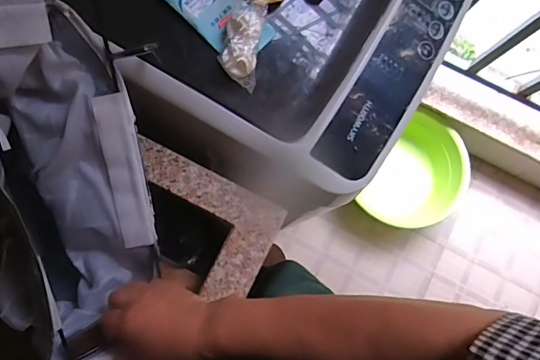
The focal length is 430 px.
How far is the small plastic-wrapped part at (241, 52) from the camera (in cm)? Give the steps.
Edge pixels: (251, 2), (239, 84)
True size ≈ 8.5 cm
Size in pixels = √((251 − 239)² + (84 − 2)²) = 83 px
Distance from the camera = focal length × true size ÷ size in pixels = 430 × 8.5 ÷ 83 = 44.0 cm
